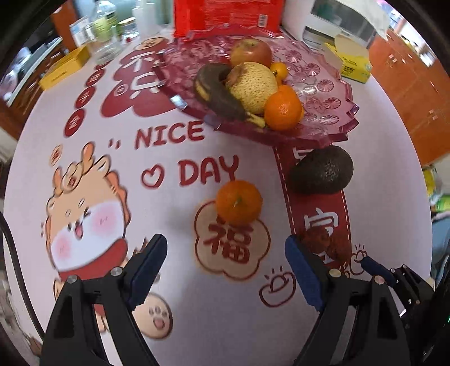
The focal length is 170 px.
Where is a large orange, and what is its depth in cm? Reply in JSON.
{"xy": [238, 200], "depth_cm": 15.0}
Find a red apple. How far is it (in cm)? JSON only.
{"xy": [249, 50], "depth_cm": 18.6}
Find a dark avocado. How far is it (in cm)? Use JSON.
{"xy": [325, 171], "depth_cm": 15.5}
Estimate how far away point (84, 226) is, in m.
0.165
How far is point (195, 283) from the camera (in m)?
0.161
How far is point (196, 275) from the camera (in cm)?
16.3
